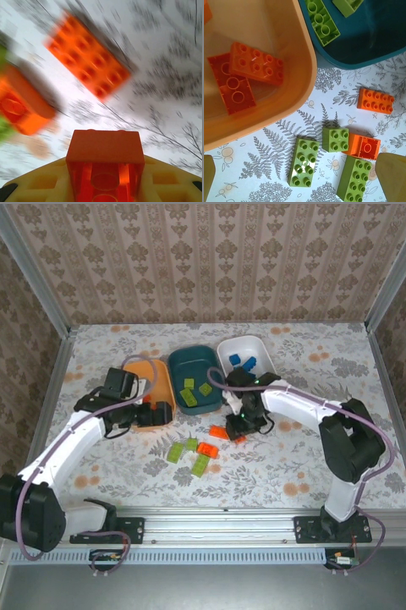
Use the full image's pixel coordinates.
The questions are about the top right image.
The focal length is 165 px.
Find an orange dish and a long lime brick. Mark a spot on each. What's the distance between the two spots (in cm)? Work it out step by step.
Orange dish: pixel (299, 90), depth: about 16.9 cm
Long lime brick: pixel (303, 162), depth: about 22.0 cm
Offset across the image: about 9.3 cm
Depth offset = 22.0 - 16.9 = 5.1 cm
Distance = sqrt(offset across the image^2 + depth offset^2) = sqrt(9.3^2 + 5.1^2) = 10.6 cm
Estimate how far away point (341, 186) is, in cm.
24.4
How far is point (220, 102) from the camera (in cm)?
19.0
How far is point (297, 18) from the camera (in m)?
0.155
